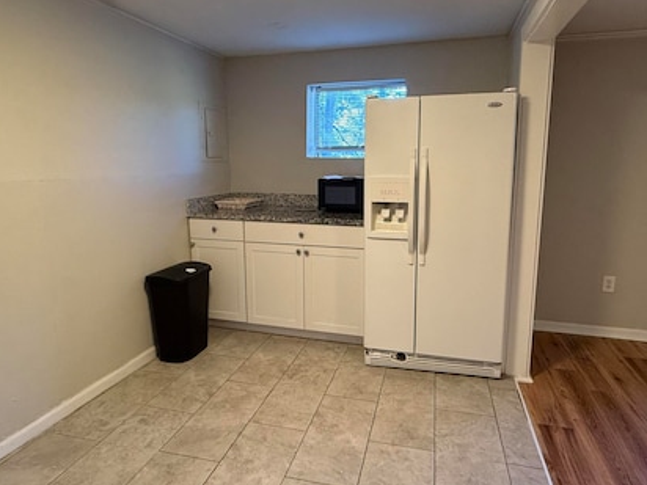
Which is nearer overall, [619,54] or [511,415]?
[511,415]

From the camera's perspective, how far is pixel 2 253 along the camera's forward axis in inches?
73.8

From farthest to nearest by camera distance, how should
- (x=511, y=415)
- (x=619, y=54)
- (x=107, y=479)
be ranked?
(x=619, y=54) → (x=511, y=415) → (x=107, y=479)

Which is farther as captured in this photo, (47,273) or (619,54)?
(619,54)

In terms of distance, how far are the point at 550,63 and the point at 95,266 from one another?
2788 mm

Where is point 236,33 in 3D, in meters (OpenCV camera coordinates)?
(-0.61, -1.49, 2.78)

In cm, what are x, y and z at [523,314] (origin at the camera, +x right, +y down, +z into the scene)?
(123, 44, 239)

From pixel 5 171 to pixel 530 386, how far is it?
9.71ft

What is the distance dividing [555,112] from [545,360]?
178 centimetres

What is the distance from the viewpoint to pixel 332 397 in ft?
7.55

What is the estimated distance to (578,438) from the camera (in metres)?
1.93

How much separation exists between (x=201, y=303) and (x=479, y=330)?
1834 mm

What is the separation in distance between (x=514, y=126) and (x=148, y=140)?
2263 mm

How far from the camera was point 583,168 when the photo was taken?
2.80m

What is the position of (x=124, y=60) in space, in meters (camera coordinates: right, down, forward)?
(-1.19, -1.11, 2.42)

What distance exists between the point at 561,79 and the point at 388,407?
2552 millimetres

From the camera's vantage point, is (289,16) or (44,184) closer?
(44,184)

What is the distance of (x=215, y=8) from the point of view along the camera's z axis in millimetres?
2312

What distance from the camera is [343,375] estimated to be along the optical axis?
253 centimetres

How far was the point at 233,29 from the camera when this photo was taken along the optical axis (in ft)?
8.79

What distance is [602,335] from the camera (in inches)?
117

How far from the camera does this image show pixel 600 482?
5.47ft

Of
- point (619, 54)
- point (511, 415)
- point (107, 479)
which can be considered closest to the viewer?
point (107, 479)
